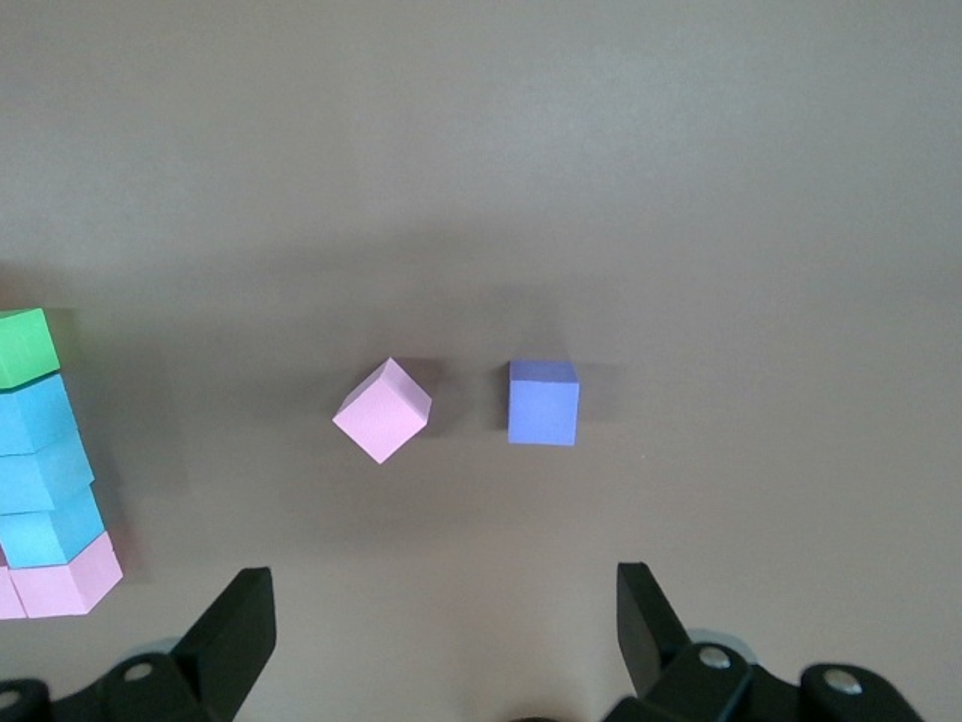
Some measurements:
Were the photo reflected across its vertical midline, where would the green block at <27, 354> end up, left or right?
right
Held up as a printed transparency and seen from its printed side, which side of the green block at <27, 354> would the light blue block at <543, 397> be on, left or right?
right
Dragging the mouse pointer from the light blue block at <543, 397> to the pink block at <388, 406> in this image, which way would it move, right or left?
left
